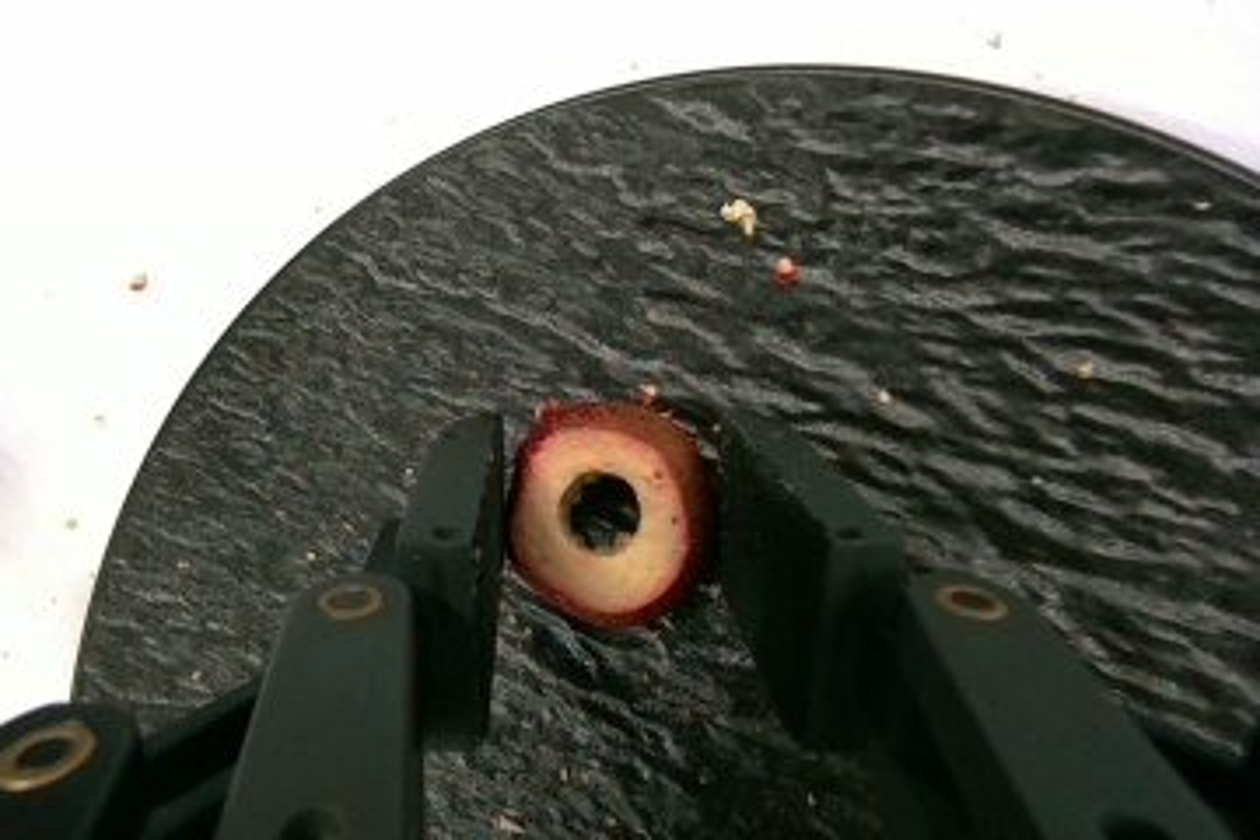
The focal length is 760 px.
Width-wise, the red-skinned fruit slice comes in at 0.022 m.
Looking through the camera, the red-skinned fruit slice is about 0.091 m away.
